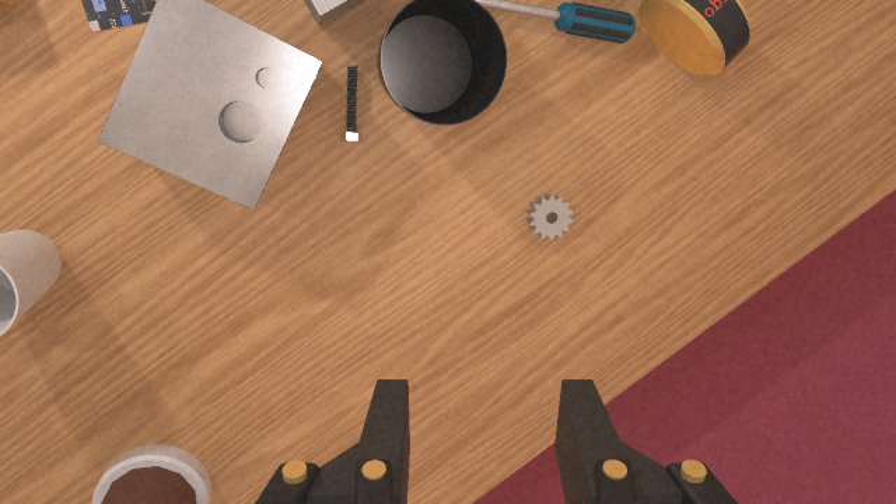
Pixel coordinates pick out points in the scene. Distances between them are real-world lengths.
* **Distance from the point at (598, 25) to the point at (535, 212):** 15.5 centimeters
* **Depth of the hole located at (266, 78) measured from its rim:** 2.0 centimeters
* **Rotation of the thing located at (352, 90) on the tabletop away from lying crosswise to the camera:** 87°
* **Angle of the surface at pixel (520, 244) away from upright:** 90°
